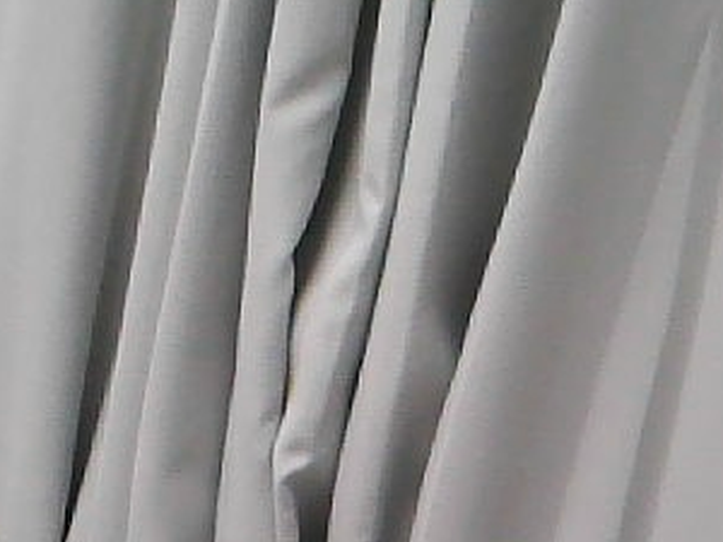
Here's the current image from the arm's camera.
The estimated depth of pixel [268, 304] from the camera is 682 millimetres.
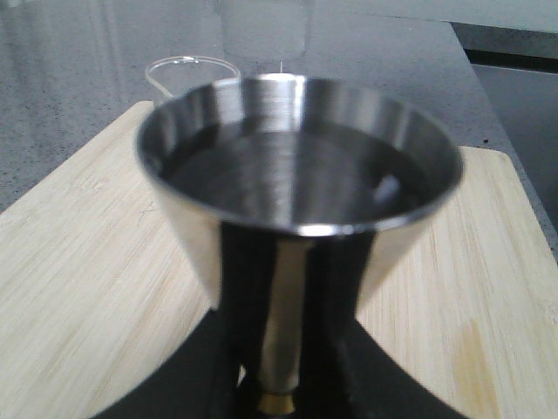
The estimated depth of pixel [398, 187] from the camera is 97 millimetres.
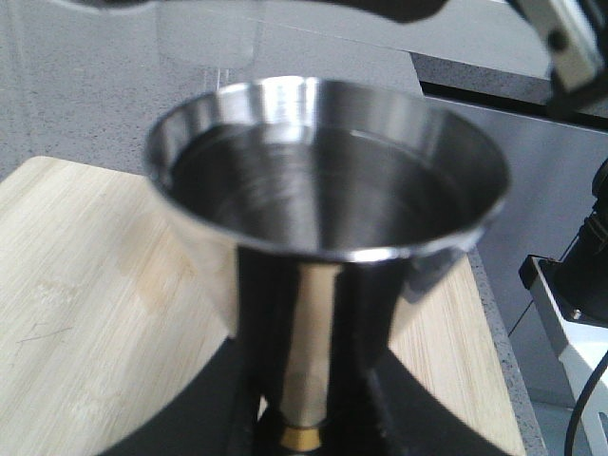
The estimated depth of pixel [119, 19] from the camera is 578 millimetres.
